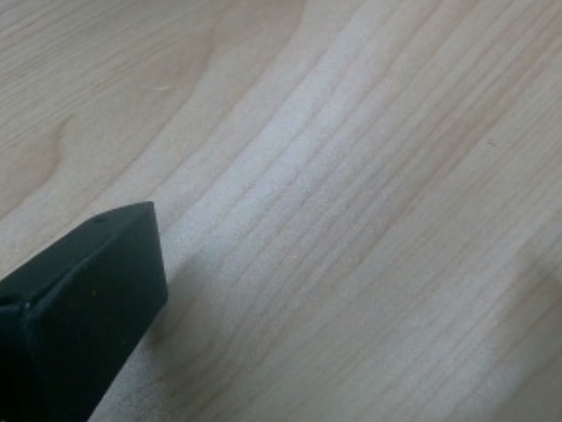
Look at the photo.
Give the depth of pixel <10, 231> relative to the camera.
Approx. 122 millimeters
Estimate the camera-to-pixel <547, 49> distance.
Approx. 130 millimeters
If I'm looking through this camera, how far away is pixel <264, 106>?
Approx. 131 millimeters
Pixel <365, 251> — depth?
Approx. 108 millimeters
